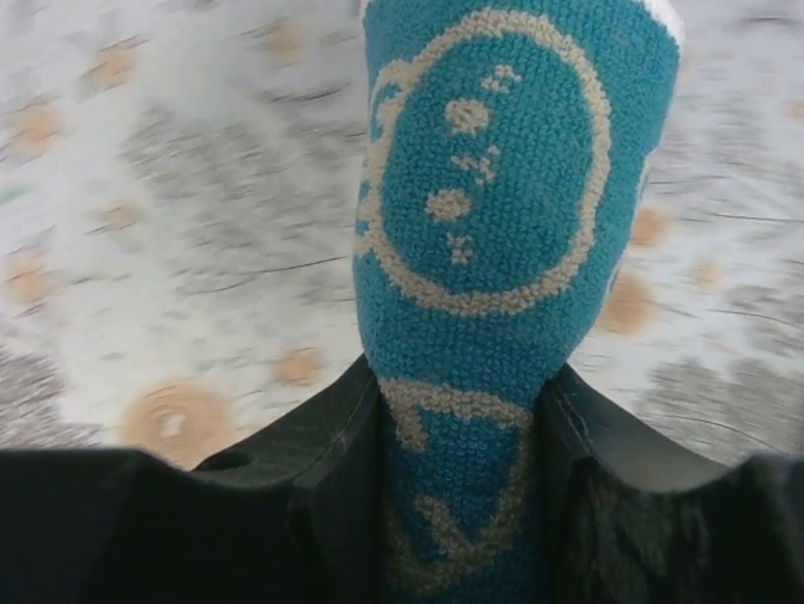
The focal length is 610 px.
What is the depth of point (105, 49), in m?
0.223
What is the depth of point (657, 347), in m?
0.309
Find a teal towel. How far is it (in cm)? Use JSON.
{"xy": [524, 31], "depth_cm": 9.7}
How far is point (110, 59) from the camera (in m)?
0.223
